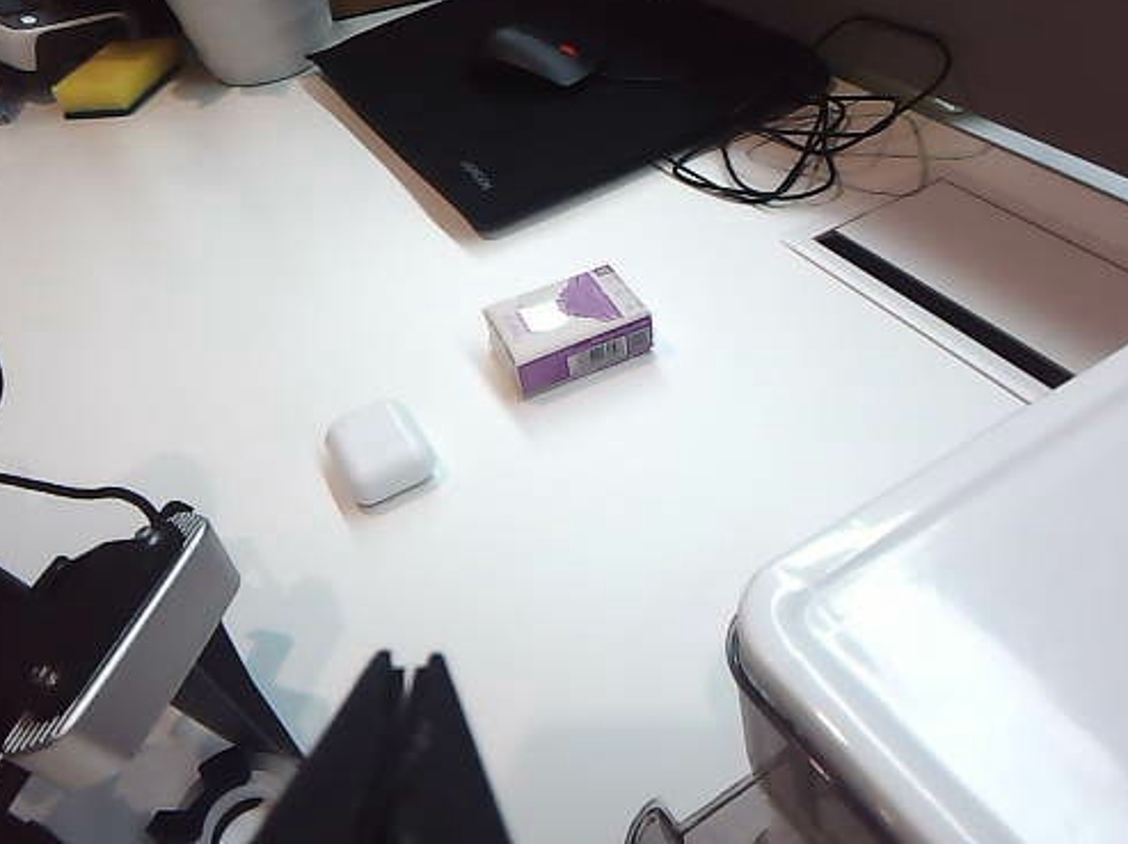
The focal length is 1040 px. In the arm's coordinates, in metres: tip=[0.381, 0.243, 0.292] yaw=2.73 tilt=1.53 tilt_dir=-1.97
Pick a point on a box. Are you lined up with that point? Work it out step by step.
Box: at (575, 328)
Going straight down, the gripper lands: below the image
Offset right in the image: about 0.003 m
Offset up in the image: about 0.367 m
Image right, in the arm's axes = (cos(yaw), sin(yaw)) = (cos(2.73), sin(2.73)) = (-0.916, 0.400)
Image up, in the arm's axes = (-sin(yaw), cos(yaw)) = (-0.400, -0.916)
Move = offset right * image right + offset up * image up = 0.003 * (-0.916, 0.400) + 0.367 * (-0.400, -0.916) = (-0.150, -0.335) m
Goal = tip + move = (0.381, 0.243) + (-0.150, -0.335) = (0.231, -0.092) m
Length of the move = sqrt((-0.150)^2 + (-0.335)^2) = 0.367 m
Lined up (within 0.02 m)? 0.367 >= 0.02, so no
